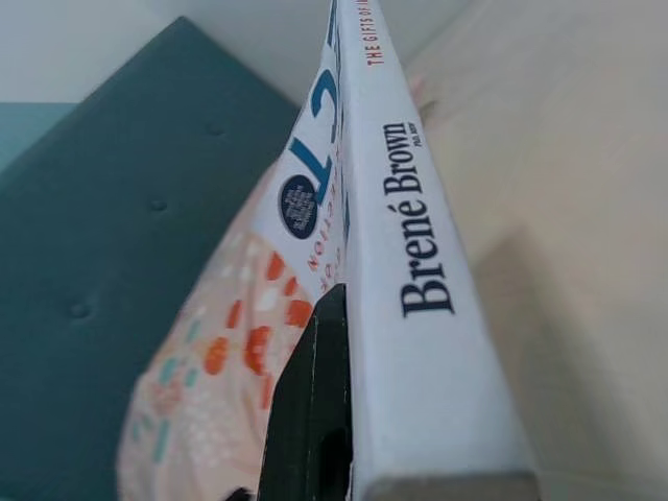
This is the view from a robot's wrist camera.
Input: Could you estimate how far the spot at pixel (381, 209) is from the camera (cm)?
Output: About 7.6 centimeters
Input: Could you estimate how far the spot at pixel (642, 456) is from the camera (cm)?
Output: About 18.7 centimeters
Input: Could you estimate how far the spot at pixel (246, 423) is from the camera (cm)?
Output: About 33.6 centimeters
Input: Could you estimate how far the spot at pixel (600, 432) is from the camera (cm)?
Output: About 20.4 centimeters
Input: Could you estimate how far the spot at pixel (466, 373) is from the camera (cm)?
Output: About 5.6 centimeters
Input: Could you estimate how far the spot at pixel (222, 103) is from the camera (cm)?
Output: About 91.0 centimeters
